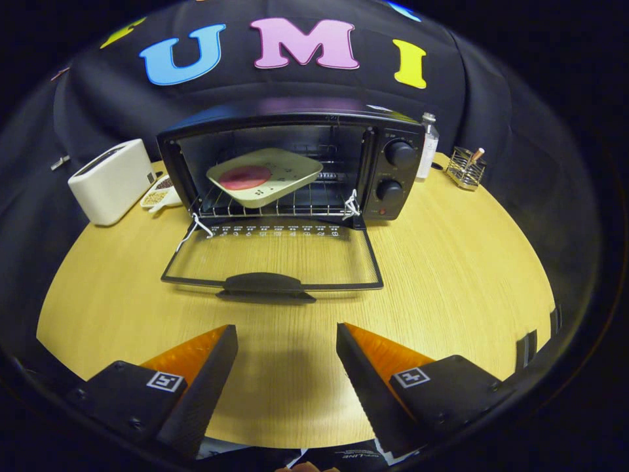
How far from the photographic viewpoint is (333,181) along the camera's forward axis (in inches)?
14.59

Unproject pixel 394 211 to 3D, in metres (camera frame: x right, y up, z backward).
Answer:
(0.124, 0.043, -0.312)

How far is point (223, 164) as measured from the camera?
0.307 metres

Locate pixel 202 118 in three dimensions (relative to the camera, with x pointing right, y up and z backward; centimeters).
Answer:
(-13.2, 17.1, -20.3)

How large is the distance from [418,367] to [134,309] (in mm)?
335

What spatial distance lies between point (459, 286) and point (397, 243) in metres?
0.132

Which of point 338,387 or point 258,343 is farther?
point 258,343

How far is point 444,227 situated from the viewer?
1.177ft

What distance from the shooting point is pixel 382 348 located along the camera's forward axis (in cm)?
10.5

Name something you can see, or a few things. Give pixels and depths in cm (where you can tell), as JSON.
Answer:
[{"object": "pale square plate", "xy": [277, 172], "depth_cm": 29.1}, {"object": "black toaster oven", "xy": [396, 164], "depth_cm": 23.5}, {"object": "dark handle", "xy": [265, 283], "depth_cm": 21.8}, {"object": "white toaster", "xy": [113, 180], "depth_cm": 29.0}, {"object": "wire holder", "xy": [465, 168]}, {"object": "clear bottle", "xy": [428, 145]}]

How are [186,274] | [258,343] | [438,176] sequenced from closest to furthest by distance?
[258,343]
[186,274]
[438,176]

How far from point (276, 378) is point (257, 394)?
0.098 feet

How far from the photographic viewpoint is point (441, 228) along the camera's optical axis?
0.358 m

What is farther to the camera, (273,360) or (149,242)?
(149,242)

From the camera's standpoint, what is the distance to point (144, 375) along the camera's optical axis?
0.161 feet

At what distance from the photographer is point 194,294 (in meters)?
0.242

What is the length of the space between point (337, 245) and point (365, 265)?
5.4 cm

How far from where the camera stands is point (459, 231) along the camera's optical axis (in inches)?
13.83
